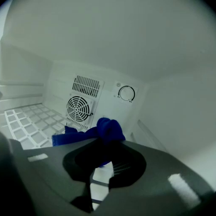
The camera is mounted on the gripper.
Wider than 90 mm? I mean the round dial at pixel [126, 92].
no

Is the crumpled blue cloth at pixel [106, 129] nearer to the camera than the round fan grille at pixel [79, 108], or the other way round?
crumpled blue cloth

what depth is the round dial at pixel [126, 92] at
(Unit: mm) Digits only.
167

